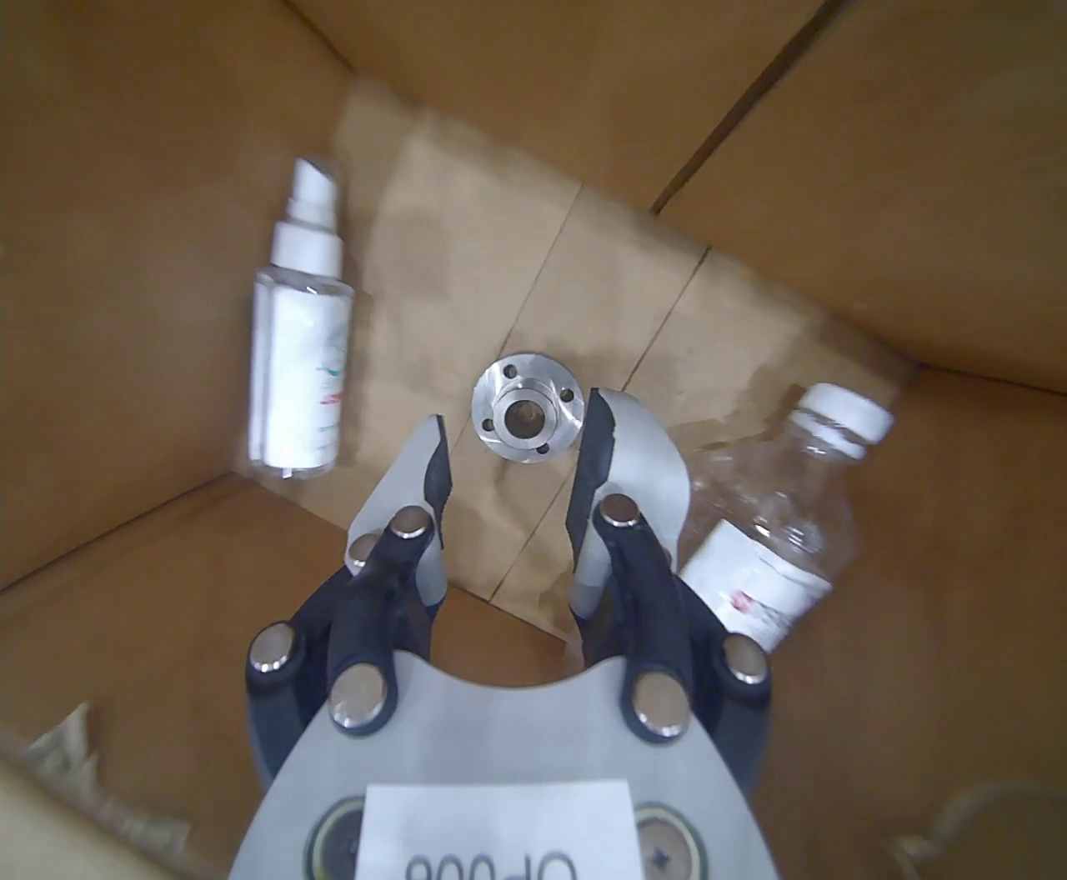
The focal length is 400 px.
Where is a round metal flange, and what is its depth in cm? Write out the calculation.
Pixel: (526, 412)
Opposite edges: (503, 457), (551, 359)
Apparent size = √((551 - 503)² + (457 - 359)²) = 109 px
Actual size ≈ 5.4 cm
Depth = focal length · actual size / apparent size = 400 · 5.4 / 109 = 19.8 cm
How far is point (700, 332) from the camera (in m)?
0.18
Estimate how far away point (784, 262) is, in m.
0.15
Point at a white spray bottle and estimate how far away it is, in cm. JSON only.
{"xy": [303, 366], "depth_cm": 17.3}
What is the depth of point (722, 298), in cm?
18.0
